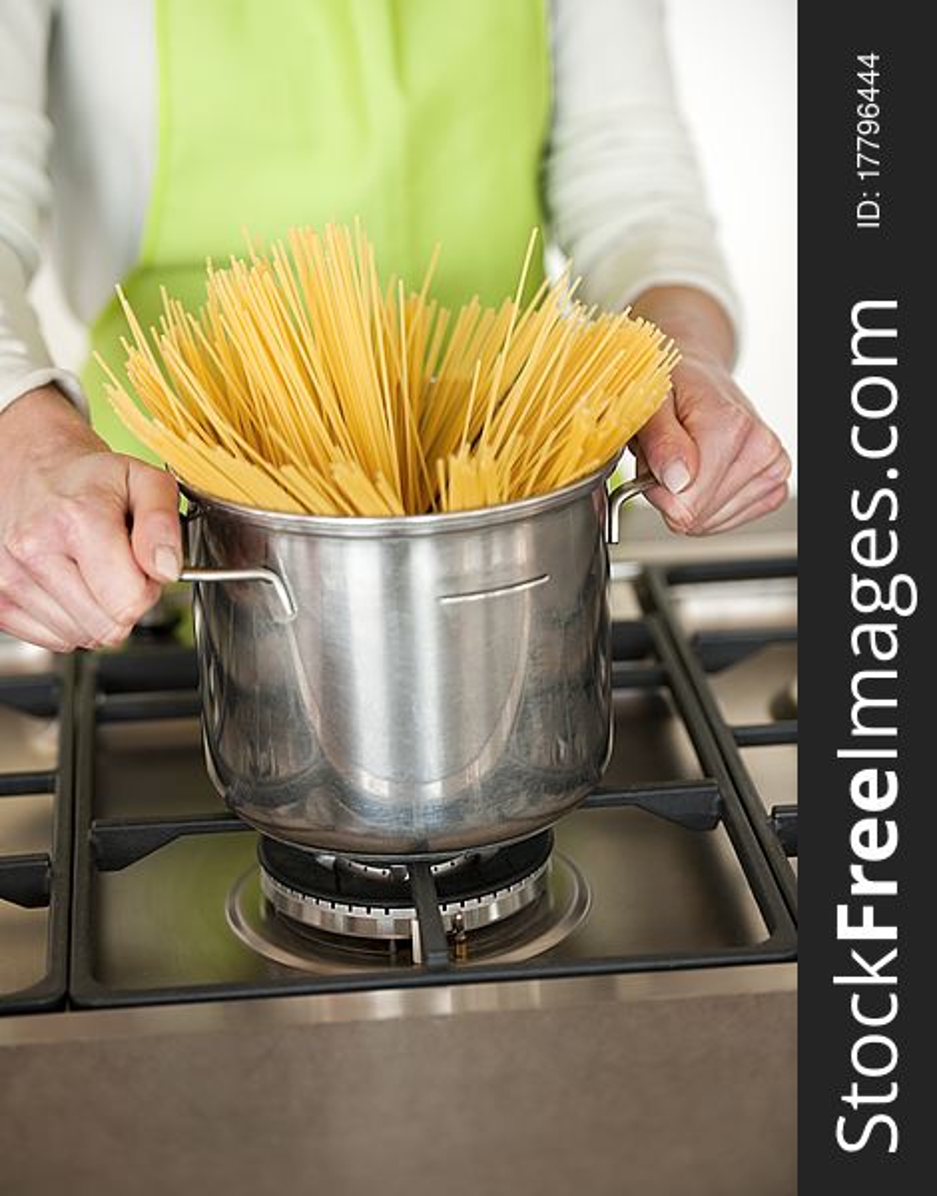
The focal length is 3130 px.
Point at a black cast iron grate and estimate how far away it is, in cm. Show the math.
Pixel: (656, 800)
Edge pixels: (76, 860), (794, 740)
Size in pixels = √((794 − 76)² + (860 − 740)²) = 728 px
True size ≈ 35.0 cm
Depth = focal length × true size / size in pixels = 3130 × 35.0 / 728 = 150.5 cm
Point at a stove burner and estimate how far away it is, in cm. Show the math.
Pixel: (401, 953)
Edge pixels: (238, 937), (585, 917)
Size in pixels = √((585 − 238)² + (937 − 917)²) = 348 px
True size ≈ 15.9 cm
Depth = focal length × true size / size in pixels = 3130 × 15.9 / 348 = 143.0 cm
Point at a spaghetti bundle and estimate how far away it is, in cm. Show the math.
Pixel: (381, 385)
Edge pixels: (110, 377), (664, 393)
Size in pixels = √((664 − 110)² + (393 − 377)²) = 554 px
True size ≈ 24.7 cm
Depth = focal length × true size / size in pixels = 3130 × 24.7 / 554 = 139.6 cm
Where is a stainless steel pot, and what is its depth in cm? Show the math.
Pixel: (407, 668)
Edge pixels: (204, 688), (607, 648)
Size in pixels = √((607 − 204)² + (688 − 648)²) = 405 px
True size ≈ 17.4 cm
Depth = focal length × true size / size in pixels = 3130 × 17.4 / 405 = 134.5 cm
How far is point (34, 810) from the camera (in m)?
1.56
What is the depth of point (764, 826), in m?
1.48
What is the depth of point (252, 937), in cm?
143.2
